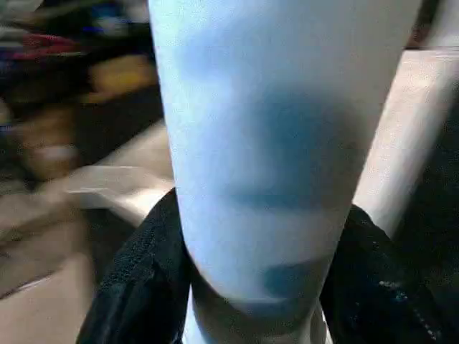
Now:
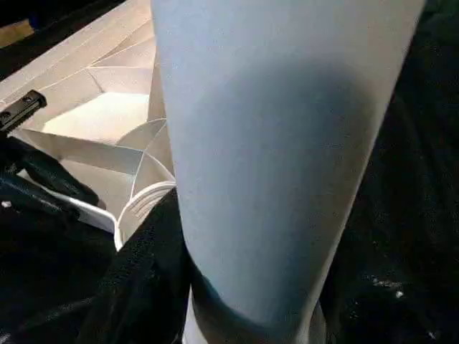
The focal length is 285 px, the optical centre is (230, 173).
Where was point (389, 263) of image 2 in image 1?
on the gripper
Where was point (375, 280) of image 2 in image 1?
on the gripper
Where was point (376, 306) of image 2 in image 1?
on the gripper
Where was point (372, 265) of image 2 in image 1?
on the gripper
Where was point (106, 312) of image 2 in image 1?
on the gripper
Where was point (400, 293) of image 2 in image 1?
on the gripper
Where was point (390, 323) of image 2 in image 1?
on the gripper
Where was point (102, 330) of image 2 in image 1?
on the gripper
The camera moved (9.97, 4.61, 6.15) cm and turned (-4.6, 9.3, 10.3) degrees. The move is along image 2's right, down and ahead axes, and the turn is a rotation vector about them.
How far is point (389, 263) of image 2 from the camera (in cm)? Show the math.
Same point in image 1: it moves with the camera, so can't triangulate
Depth ~ 6.2 cm
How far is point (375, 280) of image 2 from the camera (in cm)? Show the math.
Same point in image 1: it moves with the camera, so can't triangulate
Depth ~ 6.0 cm
